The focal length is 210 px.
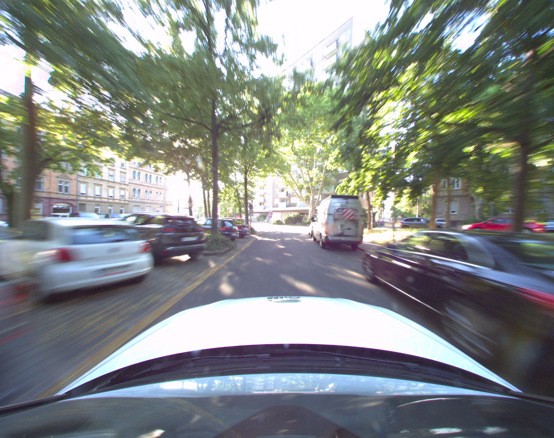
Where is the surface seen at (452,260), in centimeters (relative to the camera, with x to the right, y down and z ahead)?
(229, 57, 278)

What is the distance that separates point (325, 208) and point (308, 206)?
29040mm

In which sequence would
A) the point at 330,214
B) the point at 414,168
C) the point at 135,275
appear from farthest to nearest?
the point at 330,214 > the point at 414,168 > the point at 135,275

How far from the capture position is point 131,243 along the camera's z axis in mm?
4285

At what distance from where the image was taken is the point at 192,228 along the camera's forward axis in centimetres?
676

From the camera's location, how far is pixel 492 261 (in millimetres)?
2289

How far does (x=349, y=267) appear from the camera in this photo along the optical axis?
6.68 meters

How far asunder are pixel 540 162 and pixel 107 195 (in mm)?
57623

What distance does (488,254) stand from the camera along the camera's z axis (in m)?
2.37

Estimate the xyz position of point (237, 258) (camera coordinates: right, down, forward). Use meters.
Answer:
(-1.71, 1.57, 8.09)

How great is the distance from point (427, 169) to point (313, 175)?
3187 cm

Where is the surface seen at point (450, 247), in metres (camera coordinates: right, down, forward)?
(2.38, 0.41, 2.91)

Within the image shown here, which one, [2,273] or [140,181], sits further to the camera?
[140,181]

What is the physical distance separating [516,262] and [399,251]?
79.8 inches

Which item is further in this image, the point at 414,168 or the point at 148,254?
the point at 414,168

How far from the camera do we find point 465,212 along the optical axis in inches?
1152

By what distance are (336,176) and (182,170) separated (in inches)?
1199

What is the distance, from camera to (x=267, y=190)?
70.8 m

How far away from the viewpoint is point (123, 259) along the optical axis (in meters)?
4.12

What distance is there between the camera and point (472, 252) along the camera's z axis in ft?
8.35

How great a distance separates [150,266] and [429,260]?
546 centimetres

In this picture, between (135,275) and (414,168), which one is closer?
(135,275)

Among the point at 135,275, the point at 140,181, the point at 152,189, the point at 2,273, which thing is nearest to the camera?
the point at 2,273
